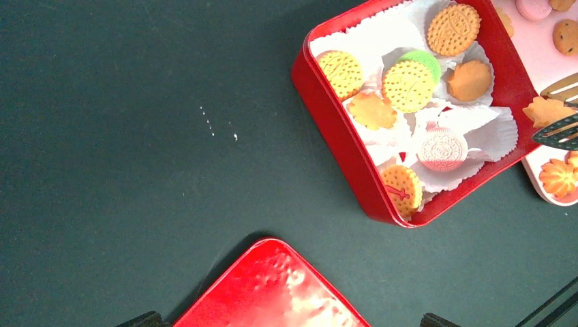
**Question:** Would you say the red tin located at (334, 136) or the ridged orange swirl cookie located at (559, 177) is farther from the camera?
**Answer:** The ridged orange swirl cookie.

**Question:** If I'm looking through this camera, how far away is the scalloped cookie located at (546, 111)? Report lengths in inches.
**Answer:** About 9.8 inches.

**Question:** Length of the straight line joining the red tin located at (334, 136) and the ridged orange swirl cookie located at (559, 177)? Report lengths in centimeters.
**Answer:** About 26.5 centimeters.

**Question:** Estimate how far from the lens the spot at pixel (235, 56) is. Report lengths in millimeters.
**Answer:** About 280 millimeters.

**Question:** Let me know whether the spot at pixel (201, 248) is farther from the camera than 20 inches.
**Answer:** No.

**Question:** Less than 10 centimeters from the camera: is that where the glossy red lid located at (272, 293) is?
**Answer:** No.

